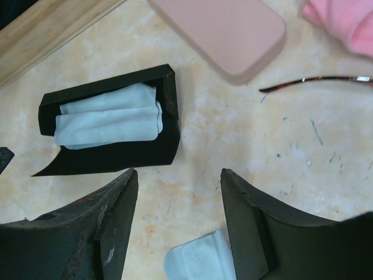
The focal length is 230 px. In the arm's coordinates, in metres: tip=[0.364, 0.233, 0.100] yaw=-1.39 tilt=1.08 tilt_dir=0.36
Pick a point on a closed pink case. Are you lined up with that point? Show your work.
Closed pink case: pixel (224, 32)
Where the gripper would land, going straight down: (207, 176)
Gap right in the picture ≈ 0.025 m
Gap up in the picture ≈ 0.132 m
Picture right, in the arm's axes = (cos(yaw), sin(yaw)) = (cos(-1.39), sin(-1.39)) = (0.180, -0.984)
Picture up, in the arm's axes = (-sin(yaw), cos(yaw)) = (0.984, 0.180)
Move = gap right × picture right + gap up × picture up = 0.025 × (0.180, -0.984) + 0.132 × (0.984, 0.180) = (0.134, -0.001) m
Target = tip + move = (0.364, 0.233) + (0.134, -0.001) = (0.498, 0.232) m
Distance to move = √(0.134² + (-0.001)²) = 0.134 m
Lined up (within 0.02 m)? 0.134 ≥ 0.02, so no
